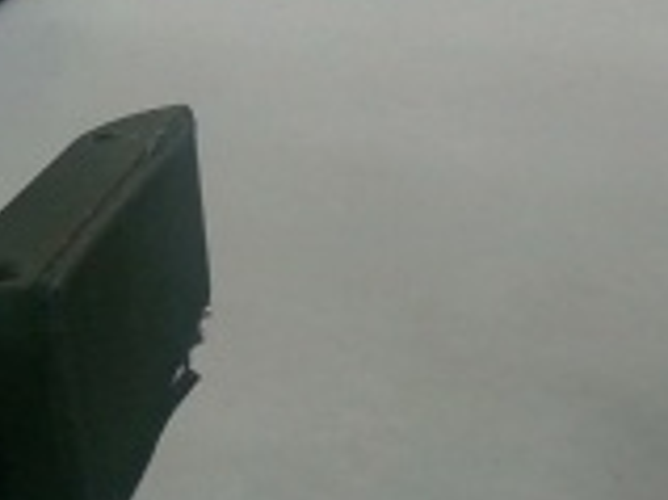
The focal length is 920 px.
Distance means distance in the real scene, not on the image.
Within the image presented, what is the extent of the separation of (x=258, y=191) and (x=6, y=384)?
3.78 inches

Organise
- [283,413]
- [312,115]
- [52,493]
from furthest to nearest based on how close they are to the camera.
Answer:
[312,115]
[283,413]
[52,493]

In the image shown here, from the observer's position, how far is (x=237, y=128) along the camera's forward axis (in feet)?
0.574

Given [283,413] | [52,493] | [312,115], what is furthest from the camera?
[312,115]

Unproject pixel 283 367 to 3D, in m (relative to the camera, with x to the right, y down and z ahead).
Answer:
(-0.007, 0.018, 0.147)

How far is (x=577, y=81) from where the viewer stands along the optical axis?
0.165m

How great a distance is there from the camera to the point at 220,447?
0.468ft

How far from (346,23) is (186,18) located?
0.035 metres

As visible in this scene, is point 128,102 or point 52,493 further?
point 128,102

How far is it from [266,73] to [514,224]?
2.38 inches

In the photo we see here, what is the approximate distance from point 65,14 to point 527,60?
0.101 meters

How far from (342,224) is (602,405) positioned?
53 mm

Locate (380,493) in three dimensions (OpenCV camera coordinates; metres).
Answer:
(0.007, 0.035, 0.134)

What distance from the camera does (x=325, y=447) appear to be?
5.48 inches

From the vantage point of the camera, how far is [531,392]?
0.447 feet

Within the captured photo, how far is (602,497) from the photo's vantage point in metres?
0.126

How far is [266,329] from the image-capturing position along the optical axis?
151 mm

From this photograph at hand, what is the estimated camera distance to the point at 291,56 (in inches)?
7.16

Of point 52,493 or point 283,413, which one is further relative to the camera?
point 283,413

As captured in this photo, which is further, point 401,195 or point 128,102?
point 128,102

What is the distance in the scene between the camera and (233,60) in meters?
0.185

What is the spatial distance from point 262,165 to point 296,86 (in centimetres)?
1.9

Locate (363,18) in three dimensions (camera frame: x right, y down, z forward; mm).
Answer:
(6, -47, 184)
